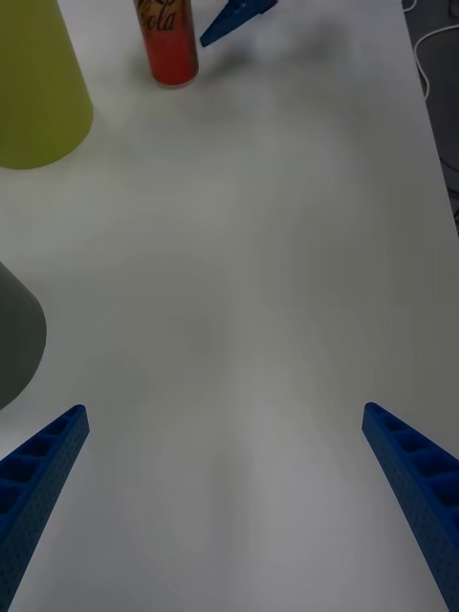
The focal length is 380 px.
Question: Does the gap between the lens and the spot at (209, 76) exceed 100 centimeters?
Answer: nope

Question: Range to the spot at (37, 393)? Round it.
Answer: About 36 centimeters from the camera.

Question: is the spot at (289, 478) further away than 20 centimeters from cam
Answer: yep

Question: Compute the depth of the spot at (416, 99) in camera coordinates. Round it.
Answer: 46 centimeters or so.

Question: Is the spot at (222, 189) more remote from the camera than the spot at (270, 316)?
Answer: yep

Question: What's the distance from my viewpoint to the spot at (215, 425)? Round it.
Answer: I'd estimate 33 centimeters.

